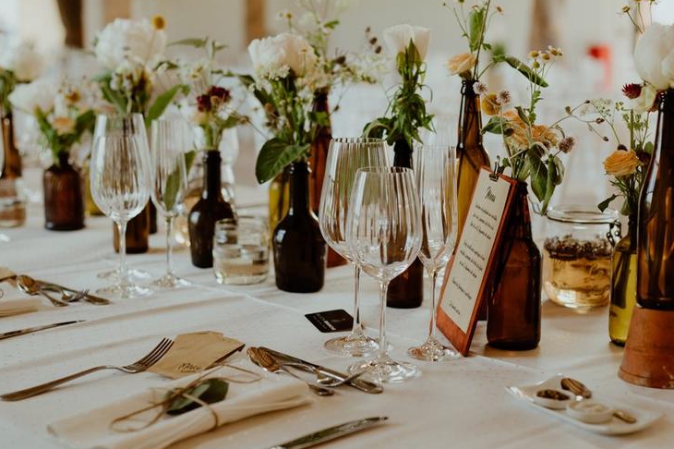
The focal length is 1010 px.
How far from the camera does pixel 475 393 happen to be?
1.14m

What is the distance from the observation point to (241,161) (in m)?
8.10

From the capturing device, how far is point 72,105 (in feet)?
6.88

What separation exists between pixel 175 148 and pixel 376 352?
2.11 feet

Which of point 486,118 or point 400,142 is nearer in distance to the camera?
point 400,142

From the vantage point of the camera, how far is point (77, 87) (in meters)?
2.15

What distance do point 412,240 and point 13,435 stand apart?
1.50ft

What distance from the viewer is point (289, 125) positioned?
5.26 ft

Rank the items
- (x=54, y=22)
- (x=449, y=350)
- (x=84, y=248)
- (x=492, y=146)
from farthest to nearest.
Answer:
(x=54, y=22)
(x=492, y=146)
(x=84, y=248)
(x=449, y=350)

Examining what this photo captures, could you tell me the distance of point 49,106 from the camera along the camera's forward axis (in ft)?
6.94

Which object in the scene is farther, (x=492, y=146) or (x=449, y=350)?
(x=492, y=146)

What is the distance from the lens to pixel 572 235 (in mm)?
1533

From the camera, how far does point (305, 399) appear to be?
1.09 meters

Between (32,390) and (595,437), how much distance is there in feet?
1.98

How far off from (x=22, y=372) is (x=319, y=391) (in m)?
0.36

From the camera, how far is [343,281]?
170 centimetres

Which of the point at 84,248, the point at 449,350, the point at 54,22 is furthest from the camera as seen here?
the point at 54,22

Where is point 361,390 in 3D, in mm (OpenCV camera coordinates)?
(28, 185, 1145)

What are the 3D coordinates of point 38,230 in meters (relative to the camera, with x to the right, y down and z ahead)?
(-0.63, 0.01, 2.18)

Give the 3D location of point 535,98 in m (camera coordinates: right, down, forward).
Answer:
(0.25, -0.16, 1.25)

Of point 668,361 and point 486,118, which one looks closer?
point 668,361

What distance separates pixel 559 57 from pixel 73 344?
78 cm

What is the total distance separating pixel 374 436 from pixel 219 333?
0.36 metres
